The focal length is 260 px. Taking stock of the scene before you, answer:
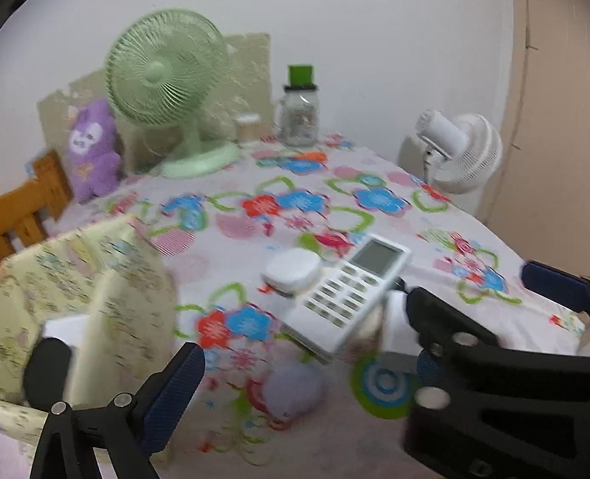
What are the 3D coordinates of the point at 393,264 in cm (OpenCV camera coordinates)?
(8.0, 2.0, 20.2)

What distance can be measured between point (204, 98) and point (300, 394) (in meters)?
0.43

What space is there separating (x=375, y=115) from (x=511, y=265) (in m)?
0.63

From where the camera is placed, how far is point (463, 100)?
77.4 centimetres

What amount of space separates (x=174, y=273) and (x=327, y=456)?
221 millimetres

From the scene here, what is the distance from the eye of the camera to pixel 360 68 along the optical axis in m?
0.62

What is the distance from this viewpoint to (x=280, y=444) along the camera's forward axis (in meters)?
0.13

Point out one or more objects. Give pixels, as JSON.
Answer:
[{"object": "yellow patterned fabric box", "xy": [72, 297]}]

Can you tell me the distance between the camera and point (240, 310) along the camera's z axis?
216 millimetres

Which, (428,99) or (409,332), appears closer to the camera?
(409,332)

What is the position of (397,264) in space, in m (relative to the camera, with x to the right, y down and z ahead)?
(0.084, 0.019, 0.203)

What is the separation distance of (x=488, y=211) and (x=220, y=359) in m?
1.38

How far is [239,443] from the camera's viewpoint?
0.419ft

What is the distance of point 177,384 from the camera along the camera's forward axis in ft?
0.26

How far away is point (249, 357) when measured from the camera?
0.593ft

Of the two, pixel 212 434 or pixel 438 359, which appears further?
pixel 212 434

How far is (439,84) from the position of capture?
2.323 feet
